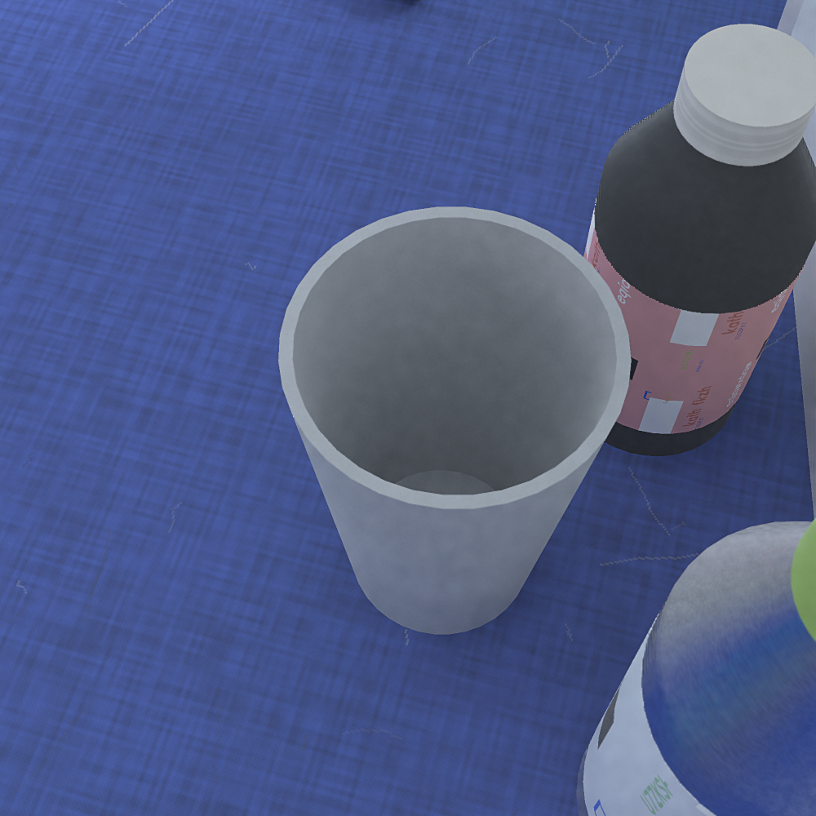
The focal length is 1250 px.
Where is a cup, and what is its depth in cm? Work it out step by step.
Pixel: (451, 402)
Edge pixels: (346, 549), (530, 223)
Span in pixels = sqrt((530 - 346)**2 + (549 - 223)**2) = 374 px
Physical span ~ 9.3 cm
Distance = focal length * physical span / span in pixels = 1250 * 9.3 / 374 = 31.1 cm
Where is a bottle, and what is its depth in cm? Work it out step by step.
Pixel: (707, 232)
Edge pixels: (593, 216), (805, 262)
Span in pixels = sqrt((805 - 593)**2 + (262 - 216)**2) = 217 px
Physical span ~ 5.3 cm
Distance = focal length * physical span / span in pixels = 1250 * 5.3 / 217 = 30.5 cm
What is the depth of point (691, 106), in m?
0.27
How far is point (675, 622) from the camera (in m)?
0.22
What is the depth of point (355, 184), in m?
0.43
